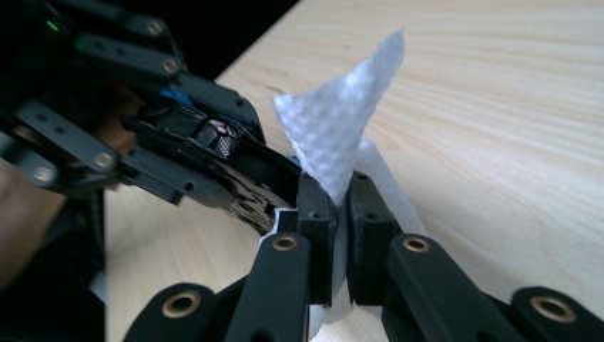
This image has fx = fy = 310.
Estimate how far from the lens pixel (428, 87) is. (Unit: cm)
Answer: 22.6 centimetres.
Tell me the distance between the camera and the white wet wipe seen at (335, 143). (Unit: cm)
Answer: 8.8 centimetres.
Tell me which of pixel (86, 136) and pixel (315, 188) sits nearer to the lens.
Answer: Pixel (315, 188).
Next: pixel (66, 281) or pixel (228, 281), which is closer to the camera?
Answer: Pixel (228, 281).
